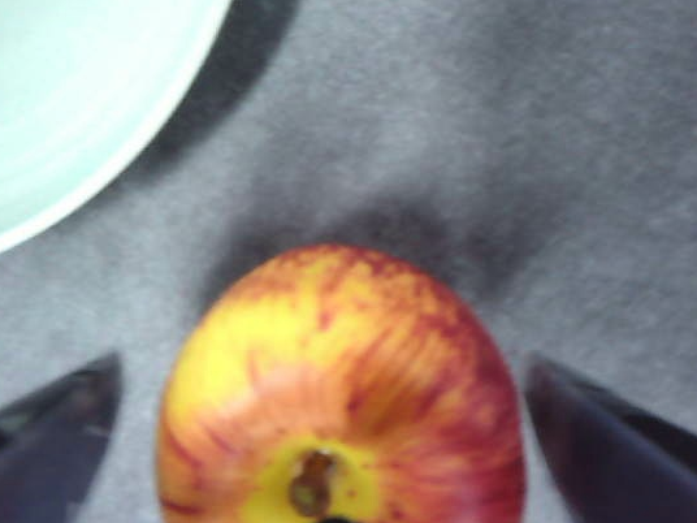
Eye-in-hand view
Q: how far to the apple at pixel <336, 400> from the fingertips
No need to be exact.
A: 2 inches.
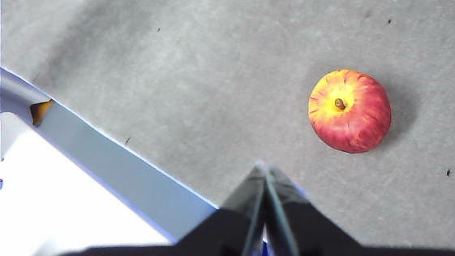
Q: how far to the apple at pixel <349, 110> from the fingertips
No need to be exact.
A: 7 inches.
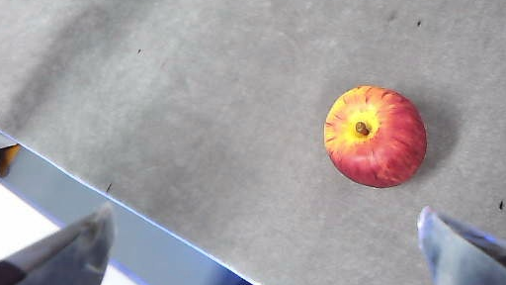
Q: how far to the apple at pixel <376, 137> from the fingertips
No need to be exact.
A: 7 inches.
